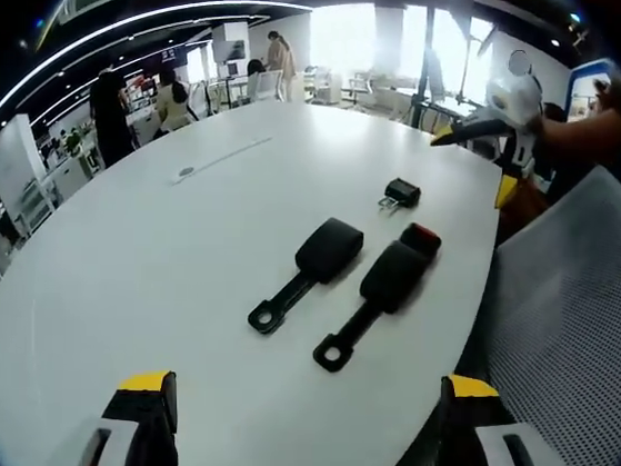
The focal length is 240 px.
* **camera-to-spot at pixel (303, 403) distance:** 15.6cm
* **3D dist the spot at pixel (358, 449) to the spot at pixel (377, 199):** 33.2cm
* **the spot at pixel (321, 131)/the spot at pixel (473, 134) closer to camera:** the spot at pixel (473, 134)
* **which farther the spot at pixel (358, 449) vs the spot at pixel (377, 199):** the spot at pixel (377, 199)
* **the spot at pixel (389, 70) distance to camera:** 285.9cm
